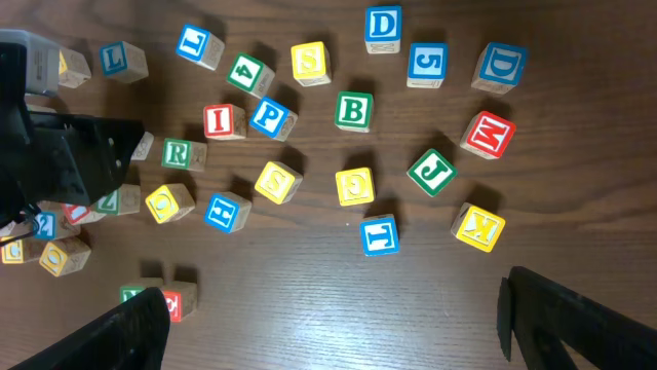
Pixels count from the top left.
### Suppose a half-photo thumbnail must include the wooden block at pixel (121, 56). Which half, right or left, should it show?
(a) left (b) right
(a)

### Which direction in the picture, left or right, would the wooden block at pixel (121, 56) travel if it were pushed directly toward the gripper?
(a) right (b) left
(a)

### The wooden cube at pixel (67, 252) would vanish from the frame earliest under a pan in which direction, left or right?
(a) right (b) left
(a)

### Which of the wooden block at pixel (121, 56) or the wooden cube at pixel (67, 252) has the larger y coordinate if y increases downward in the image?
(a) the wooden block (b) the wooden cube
(b)

